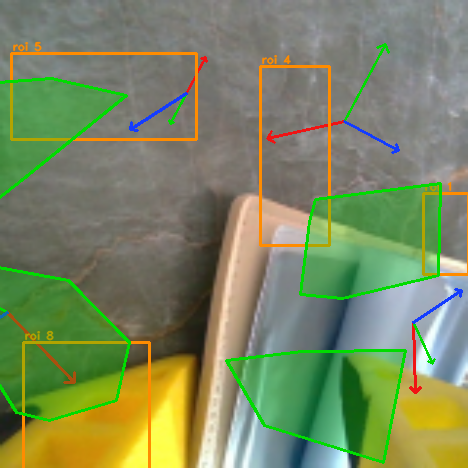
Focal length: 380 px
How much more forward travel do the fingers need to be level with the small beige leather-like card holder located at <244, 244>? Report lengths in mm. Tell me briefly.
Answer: About 10 millimetres.
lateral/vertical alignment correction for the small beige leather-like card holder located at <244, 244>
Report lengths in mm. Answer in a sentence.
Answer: Slide 5 millimetres left and 31 millimetres up.
